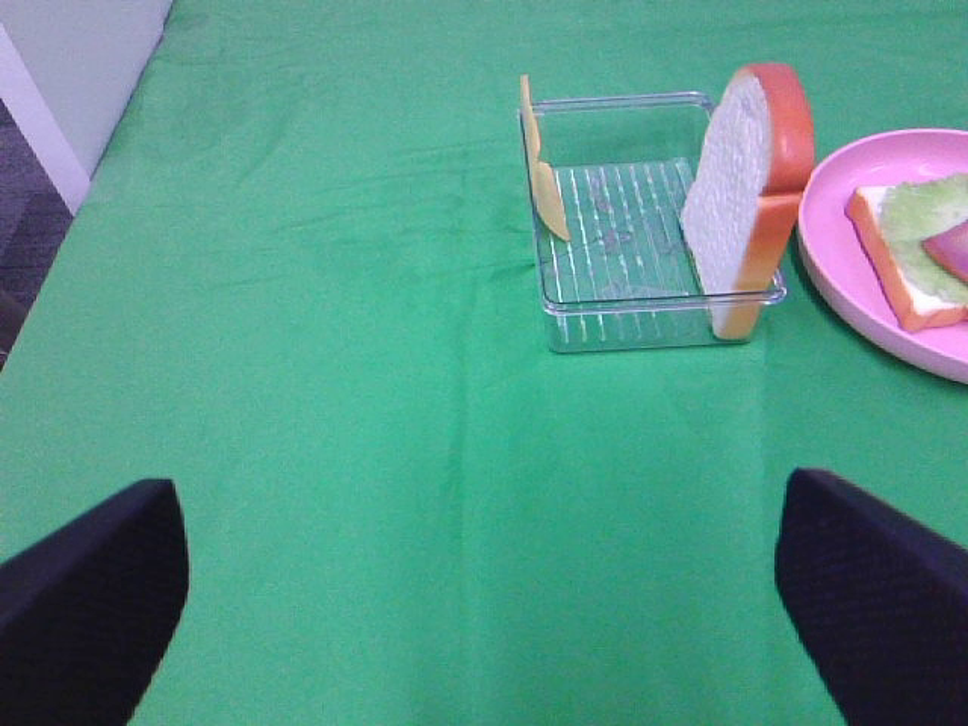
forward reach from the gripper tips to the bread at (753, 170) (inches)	10.8
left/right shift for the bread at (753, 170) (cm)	14.0 to the right
